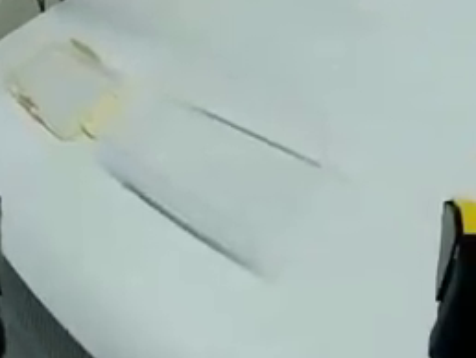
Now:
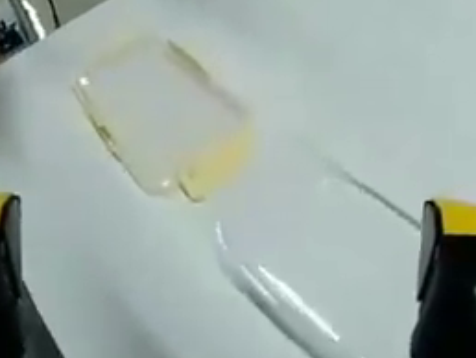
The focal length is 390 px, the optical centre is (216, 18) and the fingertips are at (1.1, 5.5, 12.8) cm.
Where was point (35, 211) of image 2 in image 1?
out of view
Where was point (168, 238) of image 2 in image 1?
[77, 163]
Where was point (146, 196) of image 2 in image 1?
[60, 141]
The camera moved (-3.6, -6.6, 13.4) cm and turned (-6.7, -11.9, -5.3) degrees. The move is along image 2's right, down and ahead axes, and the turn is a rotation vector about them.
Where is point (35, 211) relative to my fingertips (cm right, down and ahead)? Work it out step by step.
Match in image 1: out of view, so can't triangulate
Depth by eye: about 26.9 cm
Right of the camera: about -14.9 cm
Down from the camera: about 16.0 cm
From the fingertips = (right, down, depth) - fingertips = (-14.9, 16.0, 26.9) - (1.1, 5.5, 12.8) = (-16.0, 10.5, 14.1) cm
Is that point where the fingertips would close? no
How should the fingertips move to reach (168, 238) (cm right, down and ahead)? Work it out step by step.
Match in image 1: (77, 163)
Lens distortion: too large to triangulate
Depth by eye: about 23.9 cm
Right of the camera: about -3.3 cm
Down from the camera: about 15.4 cm
From the fingertips = (right, down, depth) - fingertips = (-3.3, 15.4, 23.9) - (1.1, 5.5, 12.8) = (-4.4, 9.9, 11.1) cm
Is that point where the fingertips would close? no
